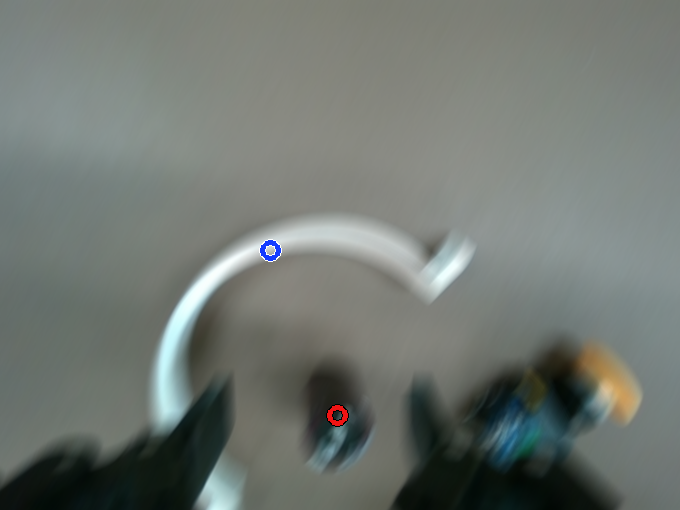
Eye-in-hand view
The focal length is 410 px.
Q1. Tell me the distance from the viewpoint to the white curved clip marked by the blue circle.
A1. approx. 7.6 inches

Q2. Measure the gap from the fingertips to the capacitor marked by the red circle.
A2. approx. 0.5 inches

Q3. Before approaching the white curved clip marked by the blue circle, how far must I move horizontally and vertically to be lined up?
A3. 0.9 inches to the left and 2.5 inches up

